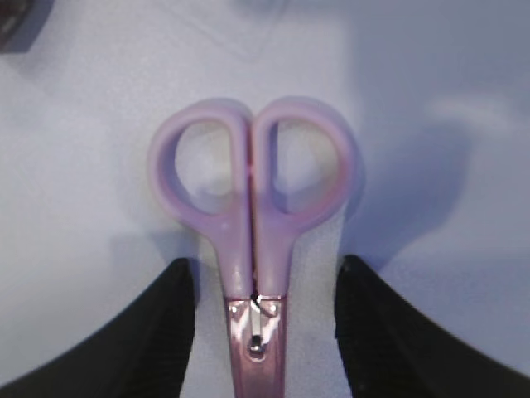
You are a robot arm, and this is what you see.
vertical TCP jog to the pink scissors at (252, 207) in wrist frame (cm; positive means up): 2.2
the pink scissors at (252, 207) left-right offset from the jaws (cm; use signs: + is right): -0.3
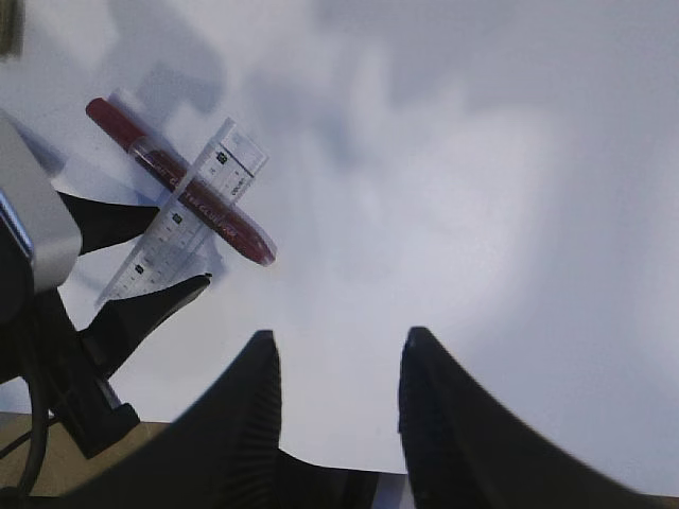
the ruler at (175, 223) left-right offset from the jaws (cm; use signs: + is right): -8.8
